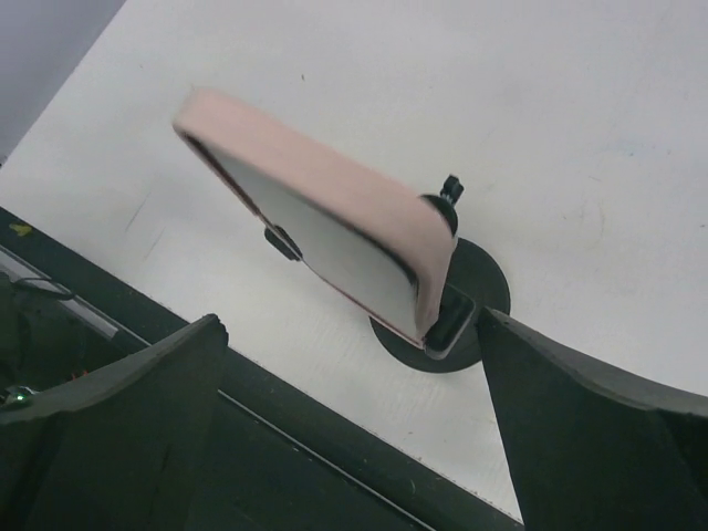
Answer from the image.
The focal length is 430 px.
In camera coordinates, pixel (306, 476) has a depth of 32.6 centimetres.
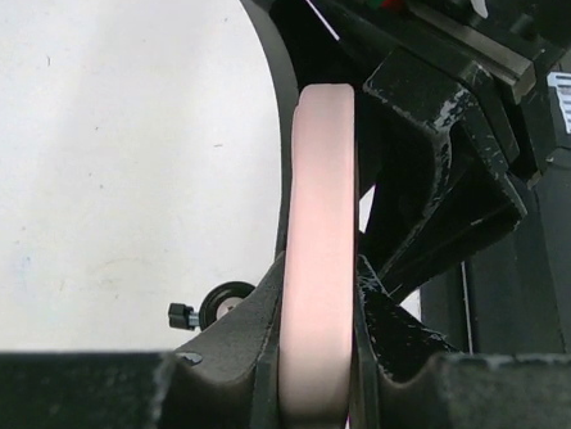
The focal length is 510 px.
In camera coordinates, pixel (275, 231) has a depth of 39.6 centimetres.
